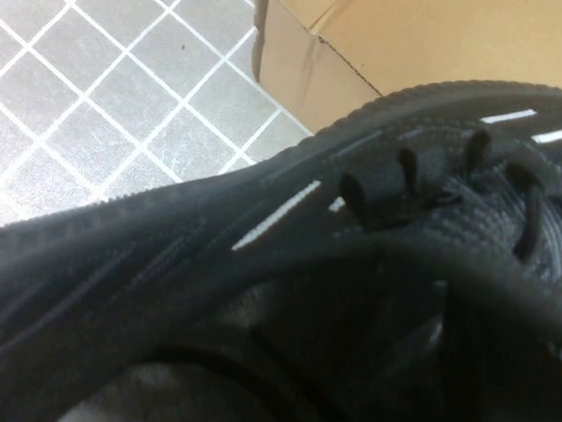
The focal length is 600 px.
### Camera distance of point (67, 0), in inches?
15.3 inches

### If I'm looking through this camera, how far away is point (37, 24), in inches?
15.2 inches

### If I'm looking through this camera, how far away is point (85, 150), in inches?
14.8 inches

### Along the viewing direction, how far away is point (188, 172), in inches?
14.9 inches

